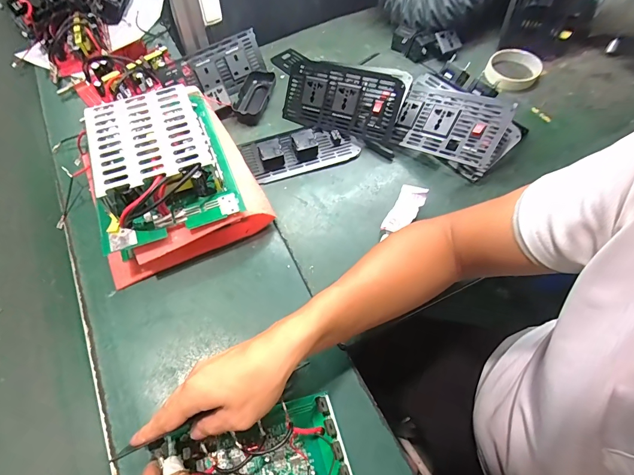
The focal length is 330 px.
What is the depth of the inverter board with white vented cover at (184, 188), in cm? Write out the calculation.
Edges: (112, 102), (163, 239)
Physical size ≈ 19.8 cm
Size in pixels = √((163 − 112)² + (239 − 102)²) = 146 px
Depth = focal length × physical size / size in pixels = 330 × 19.8 / 146 = 44.8 cm
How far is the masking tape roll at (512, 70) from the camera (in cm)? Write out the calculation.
Edges: (483, 71), (543, 71)
Physical size ≈ 10.7 cm
Size in pixels = 543 − 483 = 60 px
Depth = focal length × physical size / size in pixels = 330 × 10.7 / 60 = 58.8 cm
